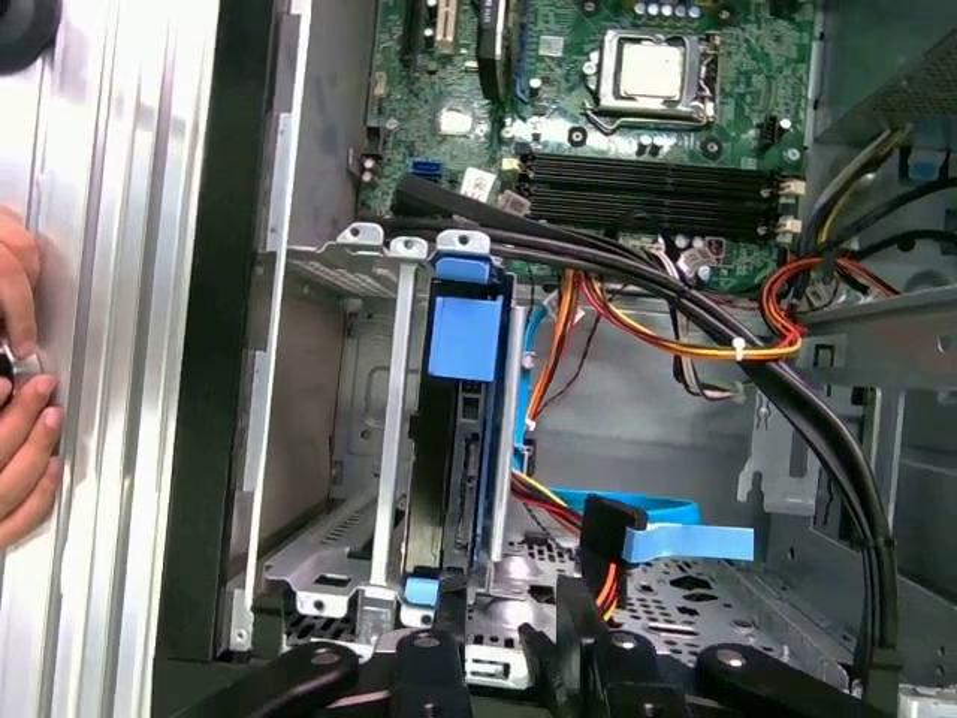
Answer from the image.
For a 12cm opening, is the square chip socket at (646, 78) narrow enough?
Yes.

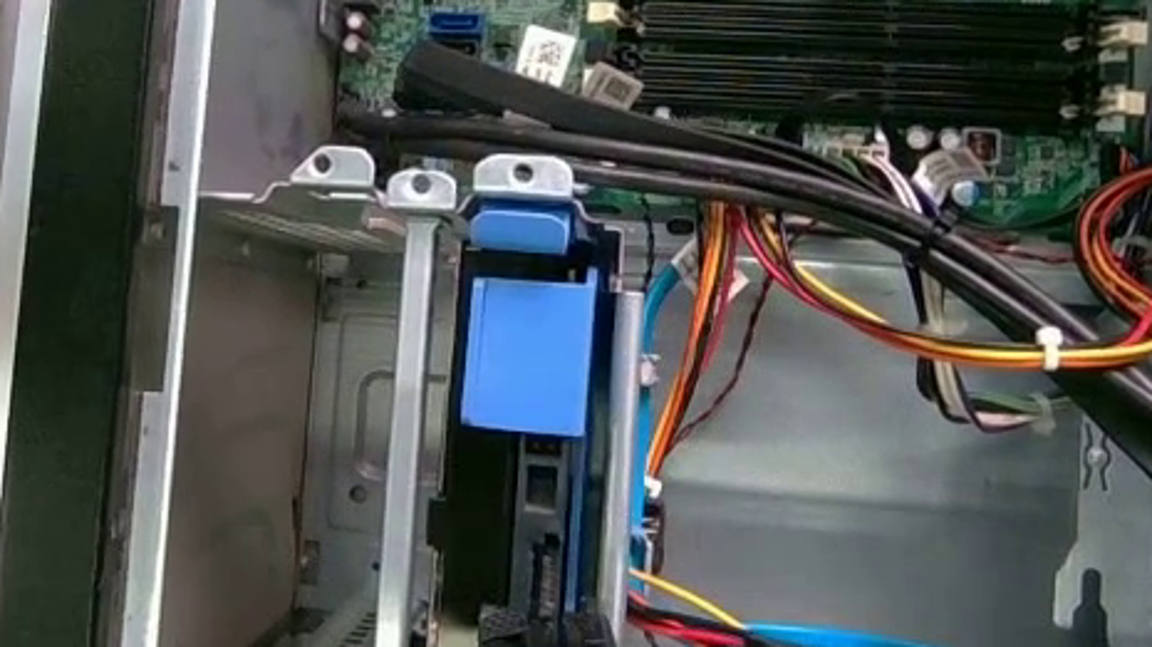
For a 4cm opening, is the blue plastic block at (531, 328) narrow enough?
Yes.

